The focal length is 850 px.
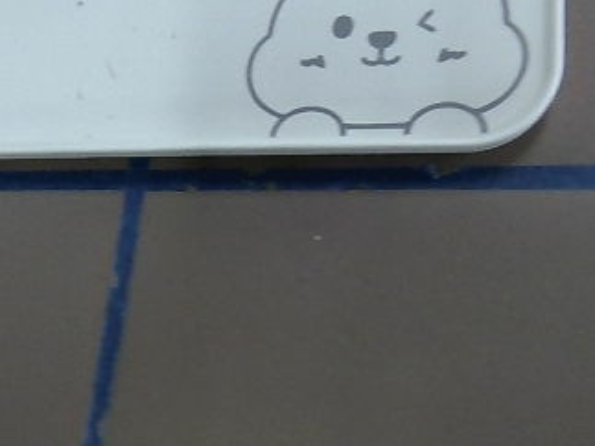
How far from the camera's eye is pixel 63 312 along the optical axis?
1.187ft

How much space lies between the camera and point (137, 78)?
383 millimetres

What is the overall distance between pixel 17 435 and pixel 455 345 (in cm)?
18.3

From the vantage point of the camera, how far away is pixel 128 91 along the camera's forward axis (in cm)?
38.2

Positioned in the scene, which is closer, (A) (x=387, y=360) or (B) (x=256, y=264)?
(A) (x=387, y=360)

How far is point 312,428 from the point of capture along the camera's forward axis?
32.0cm

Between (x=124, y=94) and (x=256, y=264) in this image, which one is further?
(x=124, y=94)

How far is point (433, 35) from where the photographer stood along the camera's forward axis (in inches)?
13.80

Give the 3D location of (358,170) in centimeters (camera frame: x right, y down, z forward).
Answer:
(2.5, -2.1, 34.5)

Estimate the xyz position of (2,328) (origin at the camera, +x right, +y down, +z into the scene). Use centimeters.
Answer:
(-12.7, 4.6, 36.8)

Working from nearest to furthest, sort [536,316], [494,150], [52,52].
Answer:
[536,316]
[494,150]
[52,52]

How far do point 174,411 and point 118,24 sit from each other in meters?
0.180

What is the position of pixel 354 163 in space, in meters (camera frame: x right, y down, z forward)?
(0.023, -0.024, 0.346)

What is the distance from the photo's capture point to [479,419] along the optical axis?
304 millimetres

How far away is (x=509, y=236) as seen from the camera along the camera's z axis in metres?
0.320

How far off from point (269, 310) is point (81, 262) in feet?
0.290

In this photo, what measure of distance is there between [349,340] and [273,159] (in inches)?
3.27

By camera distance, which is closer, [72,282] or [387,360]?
[387,360]

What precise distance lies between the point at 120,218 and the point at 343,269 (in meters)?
0.102

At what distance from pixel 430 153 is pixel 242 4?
112 mm

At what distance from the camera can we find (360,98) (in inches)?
13.82

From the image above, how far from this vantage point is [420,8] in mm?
356

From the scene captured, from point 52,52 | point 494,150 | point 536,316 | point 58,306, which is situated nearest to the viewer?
point 536,316
